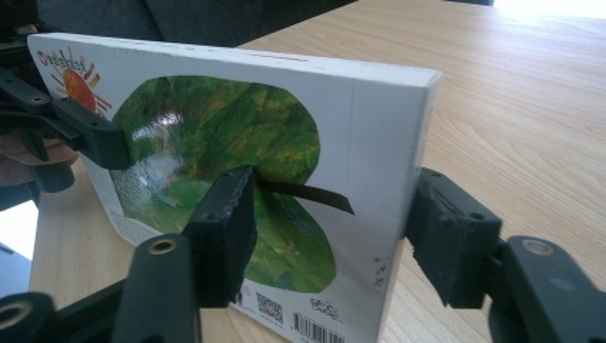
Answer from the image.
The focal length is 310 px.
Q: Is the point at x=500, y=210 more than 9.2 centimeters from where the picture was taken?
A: Yes
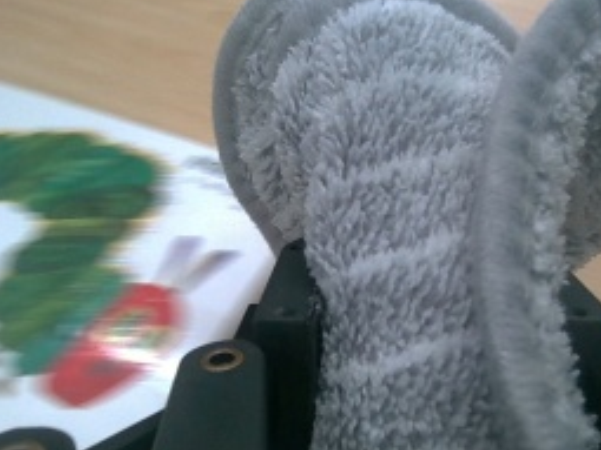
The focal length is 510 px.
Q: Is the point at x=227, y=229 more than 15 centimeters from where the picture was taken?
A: Yes
